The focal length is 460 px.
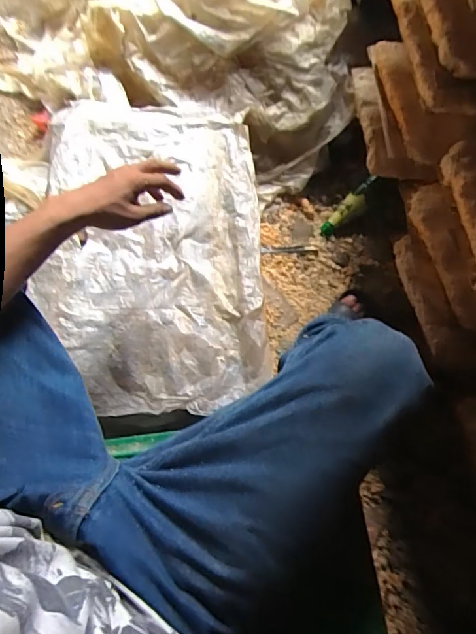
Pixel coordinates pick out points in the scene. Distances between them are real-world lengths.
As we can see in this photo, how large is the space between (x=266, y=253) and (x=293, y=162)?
8.92 inches

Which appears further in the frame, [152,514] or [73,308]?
[73,308]

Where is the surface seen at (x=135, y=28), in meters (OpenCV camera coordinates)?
(-0.216, -0.605, 0.961)

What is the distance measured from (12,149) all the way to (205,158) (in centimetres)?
57.1

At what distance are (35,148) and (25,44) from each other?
0.38 m

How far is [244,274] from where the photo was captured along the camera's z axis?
30.28 inches

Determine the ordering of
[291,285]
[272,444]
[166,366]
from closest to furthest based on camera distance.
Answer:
[272,444], [166,366], [291,285]

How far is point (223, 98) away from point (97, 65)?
29.0 centimetres

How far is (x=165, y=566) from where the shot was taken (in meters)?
0.43

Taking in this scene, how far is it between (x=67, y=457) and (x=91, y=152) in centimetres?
58.3

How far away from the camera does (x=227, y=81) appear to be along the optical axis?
1017mm

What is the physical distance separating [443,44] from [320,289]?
21.50 inches

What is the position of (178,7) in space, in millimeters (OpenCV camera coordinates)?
(-125, -652, 966)

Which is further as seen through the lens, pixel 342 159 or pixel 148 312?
pixel 342 159

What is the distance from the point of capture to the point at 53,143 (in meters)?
0.84

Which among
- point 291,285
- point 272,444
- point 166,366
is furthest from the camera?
point 291,285

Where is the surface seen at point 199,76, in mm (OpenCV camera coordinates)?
(-84, -530, 1012)

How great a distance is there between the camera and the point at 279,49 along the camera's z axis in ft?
3.34

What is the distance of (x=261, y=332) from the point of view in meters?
0.73

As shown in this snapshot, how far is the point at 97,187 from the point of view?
54.6 cm

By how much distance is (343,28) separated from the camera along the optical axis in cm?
103.9

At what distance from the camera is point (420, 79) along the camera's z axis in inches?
24.35

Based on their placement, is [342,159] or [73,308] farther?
[342,159]
